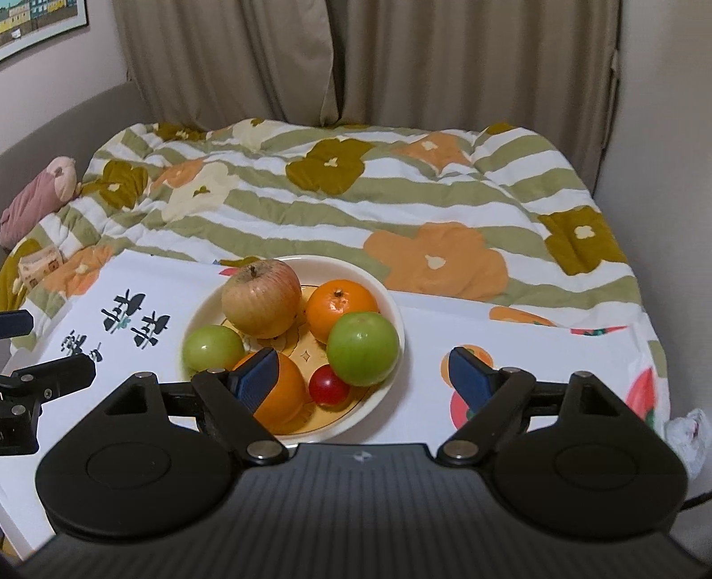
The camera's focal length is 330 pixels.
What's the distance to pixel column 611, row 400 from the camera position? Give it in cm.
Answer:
6.6
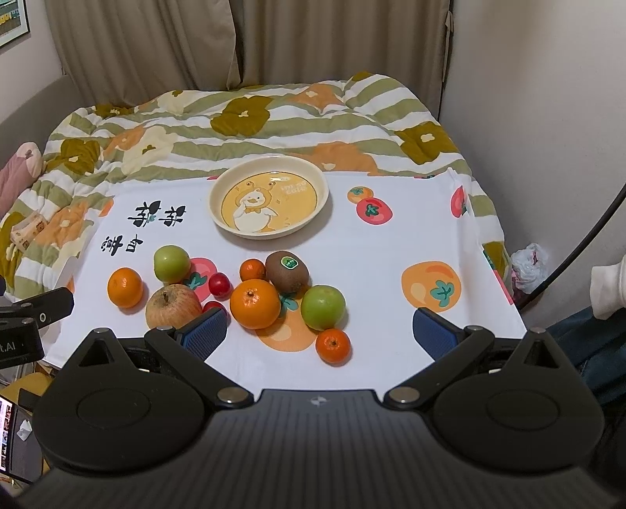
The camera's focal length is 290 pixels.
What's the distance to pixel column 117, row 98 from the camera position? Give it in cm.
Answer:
127.8
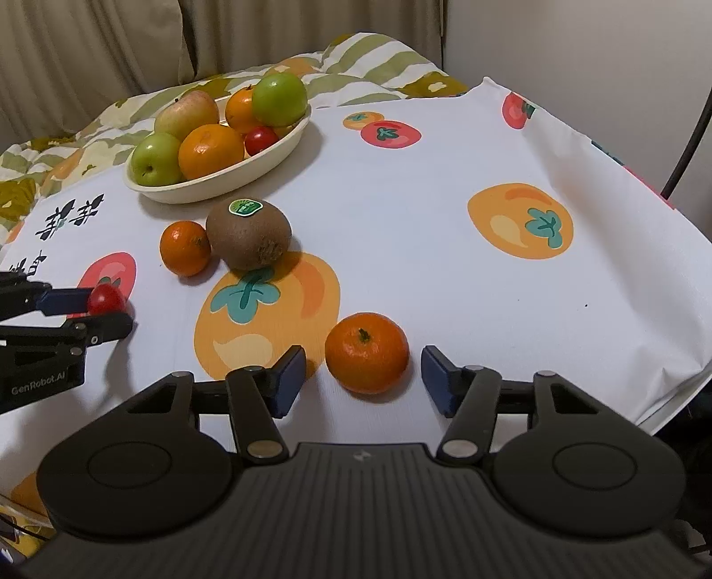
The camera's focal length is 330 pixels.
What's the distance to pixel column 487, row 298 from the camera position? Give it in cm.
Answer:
18.7
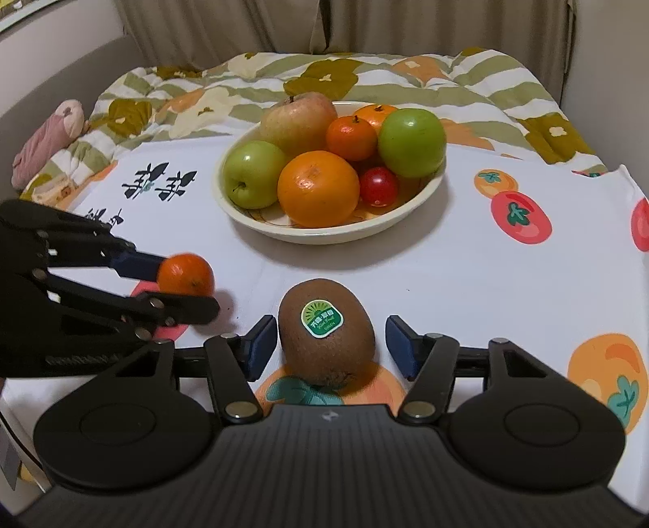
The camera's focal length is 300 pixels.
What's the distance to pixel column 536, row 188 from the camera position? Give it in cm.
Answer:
24.1
